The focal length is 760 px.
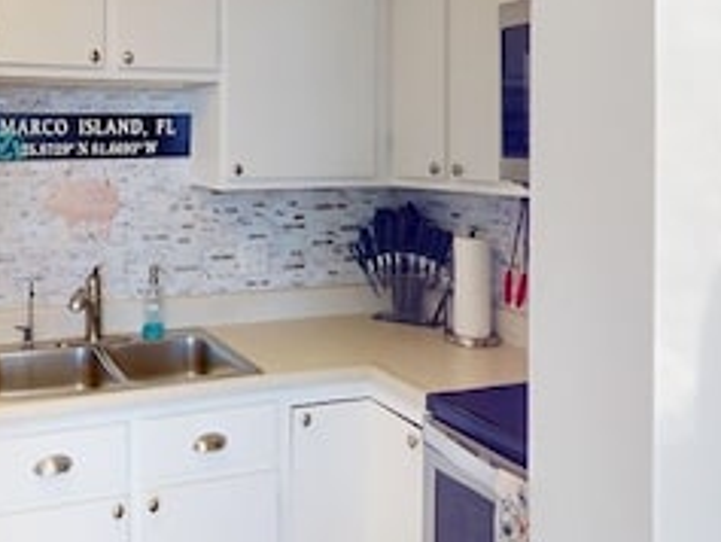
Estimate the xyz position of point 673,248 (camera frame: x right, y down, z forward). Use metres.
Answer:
(0.21, -0.02, 0.62)

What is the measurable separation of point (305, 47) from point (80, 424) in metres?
1.34

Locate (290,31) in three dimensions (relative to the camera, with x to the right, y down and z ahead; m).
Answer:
(-0.23, -0.76, 2.36)

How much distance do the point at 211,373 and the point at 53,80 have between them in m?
0.97

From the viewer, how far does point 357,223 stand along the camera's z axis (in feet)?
9.37

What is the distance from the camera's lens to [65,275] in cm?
228

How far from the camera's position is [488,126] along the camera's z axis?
2.19 metres

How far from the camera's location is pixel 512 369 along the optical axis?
7.65 ft

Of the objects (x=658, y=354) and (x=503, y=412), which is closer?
(x=658, y=354)

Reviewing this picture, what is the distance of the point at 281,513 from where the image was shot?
2142 millimetres

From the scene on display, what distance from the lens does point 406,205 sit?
9.49 ft

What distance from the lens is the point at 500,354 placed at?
96.4 inches

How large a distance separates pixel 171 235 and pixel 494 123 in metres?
1.05

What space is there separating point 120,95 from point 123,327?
0.74 metres

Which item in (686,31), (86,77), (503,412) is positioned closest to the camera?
(686,31)

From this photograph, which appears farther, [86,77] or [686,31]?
[86,77]

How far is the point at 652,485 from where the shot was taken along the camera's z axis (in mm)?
635

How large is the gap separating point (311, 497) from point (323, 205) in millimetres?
1018

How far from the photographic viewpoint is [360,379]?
222cm

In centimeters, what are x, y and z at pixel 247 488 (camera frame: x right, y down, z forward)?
(-32, 55, 208)

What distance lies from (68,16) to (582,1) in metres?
1.72

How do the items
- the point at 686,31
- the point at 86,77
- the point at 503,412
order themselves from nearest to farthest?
the point at 686,31 → the point at 503,412 → the point at 86,77
